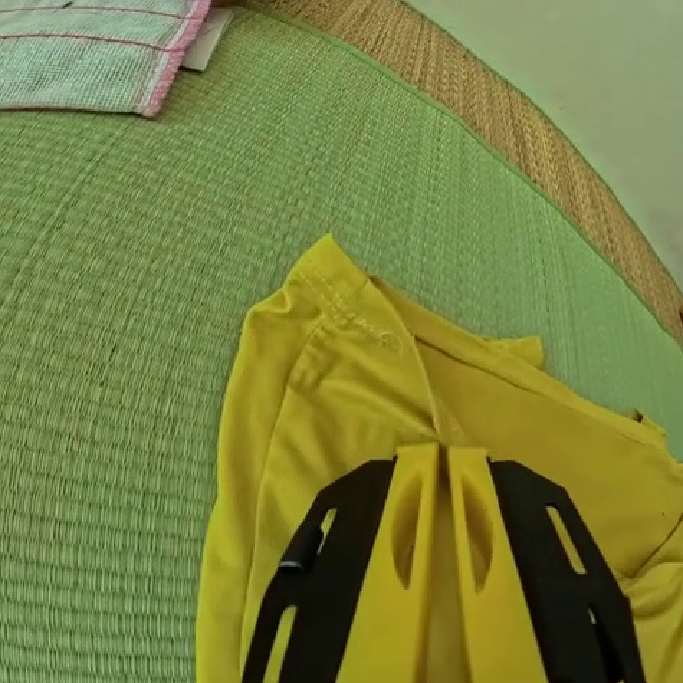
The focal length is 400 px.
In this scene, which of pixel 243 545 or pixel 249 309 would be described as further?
pixel 249 309

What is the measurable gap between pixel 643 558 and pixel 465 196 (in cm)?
44.8

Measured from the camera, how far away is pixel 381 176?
34.4 cm

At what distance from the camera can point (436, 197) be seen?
14.74 inches

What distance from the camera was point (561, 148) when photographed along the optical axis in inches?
26.98

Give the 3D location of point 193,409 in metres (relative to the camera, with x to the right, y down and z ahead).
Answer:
(-0.072, 0.029, 0.191)

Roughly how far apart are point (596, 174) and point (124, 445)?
982 mm

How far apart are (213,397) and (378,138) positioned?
28.8 cm

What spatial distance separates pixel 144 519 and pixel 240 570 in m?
0.048

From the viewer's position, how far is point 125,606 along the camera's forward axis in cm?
13.6

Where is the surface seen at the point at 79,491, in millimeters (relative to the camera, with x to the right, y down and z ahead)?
(-116, 54, 151)

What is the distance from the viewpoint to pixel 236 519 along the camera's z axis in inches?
6.62

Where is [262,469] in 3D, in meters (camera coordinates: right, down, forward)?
(-0.040, 0.060, 0.192)

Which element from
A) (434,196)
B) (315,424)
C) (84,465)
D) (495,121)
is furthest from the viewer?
(495,121)

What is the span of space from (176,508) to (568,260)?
1.727ft

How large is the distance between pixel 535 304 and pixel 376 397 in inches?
10.32

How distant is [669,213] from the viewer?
0.810m

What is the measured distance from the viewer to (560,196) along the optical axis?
0.583 metres

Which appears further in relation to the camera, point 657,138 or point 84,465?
point 657,138

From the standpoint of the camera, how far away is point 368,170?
0.339 meters

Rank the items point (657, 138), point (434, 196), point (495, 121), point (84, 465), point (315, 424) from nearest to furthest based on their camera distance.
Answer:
point (84, 465) < point (315, 424) < point (434, 196) < point (495, 121) < point (657, 138)

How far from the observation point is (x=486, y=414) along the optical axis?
0.927 feet

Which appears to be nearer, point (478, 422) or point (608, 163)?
point (478, 422)
